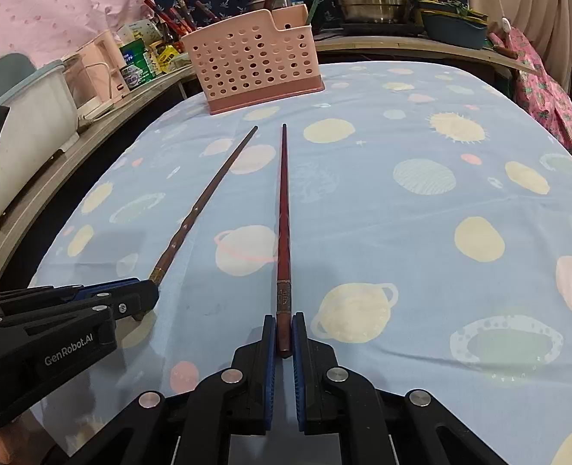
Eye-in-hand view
Q: Tell me the distance between the camera and the spot at pixel x=325, y=373.
A: 7.2 centimeters
Q: Where in the image do you see a red chopstick, and how far from the camera (in centimeters)?
A: x=283, y=209, 18.2 centimeters
